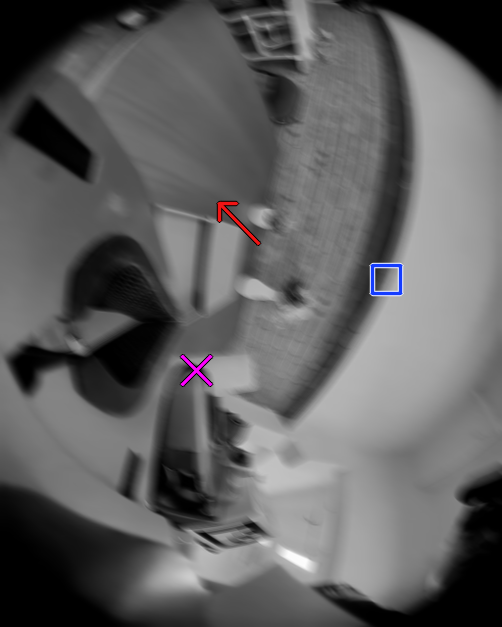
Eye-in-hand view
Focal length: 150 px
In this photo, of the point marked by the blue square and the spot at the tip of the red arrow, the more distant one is the point marked by the blue square.
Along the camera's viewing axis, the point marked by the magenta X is 9.5cm out.
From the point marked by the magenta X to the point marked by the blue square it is 84.5cm.
